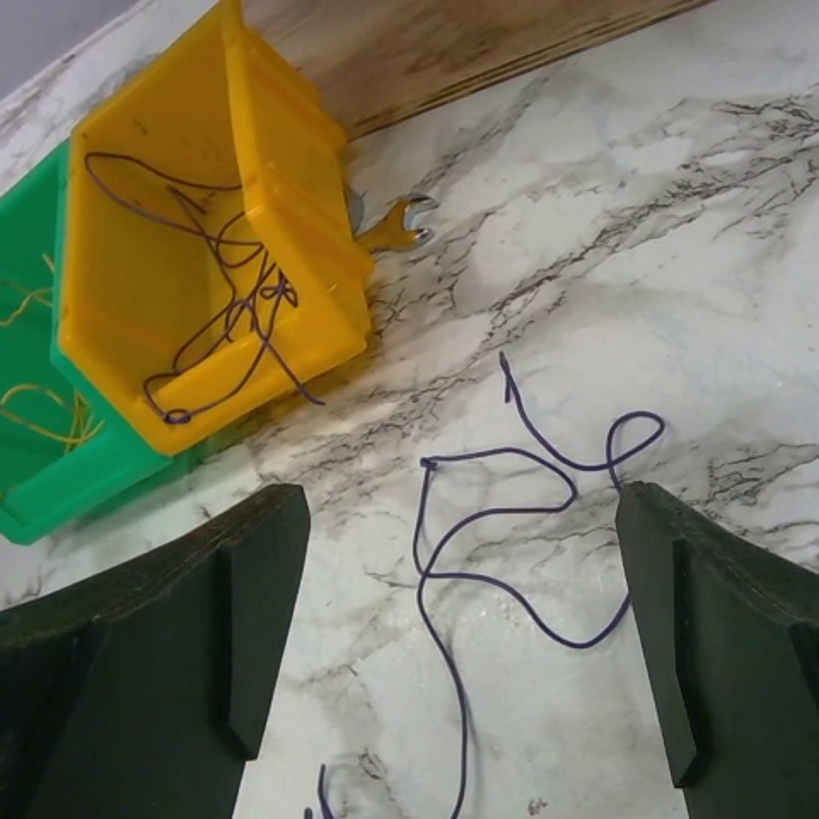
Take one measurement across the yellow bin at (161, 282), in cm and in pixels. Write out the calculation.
Actual size ≈ 17.5 cm
Edges: (73, 362), (342, 133)
Size in the image = √((342 - 73)² + (362 - 133)²) = 353 px
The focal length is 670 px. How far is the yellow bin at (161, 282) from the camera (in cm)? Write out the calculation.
Distance from the camera = focal length × actual size / size in the image = 670 × 17.5 / 353 = 33.2 cm
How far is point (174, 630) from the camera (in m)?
0.09
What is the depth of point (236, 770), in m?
0.11
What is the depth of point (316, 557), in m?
0.30
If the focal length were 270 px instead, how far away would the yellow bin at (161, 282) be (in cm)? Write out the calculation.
Distance from the camera = focal length × actual size / size in the image = 270 × 17.5 / 353 = 13.4 cm
